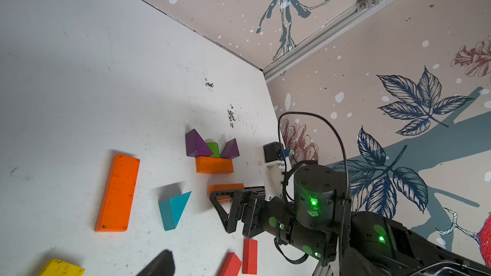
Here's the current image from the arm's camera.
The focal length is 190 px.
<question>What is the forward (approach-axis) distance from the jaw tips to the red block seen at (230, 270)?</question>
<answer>about 14.3 centimeters</answer>
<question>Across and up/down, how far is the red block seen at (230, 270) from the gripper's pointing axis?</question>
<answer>left 4.9 centimeters, then down 23.8 centimeters</answer>
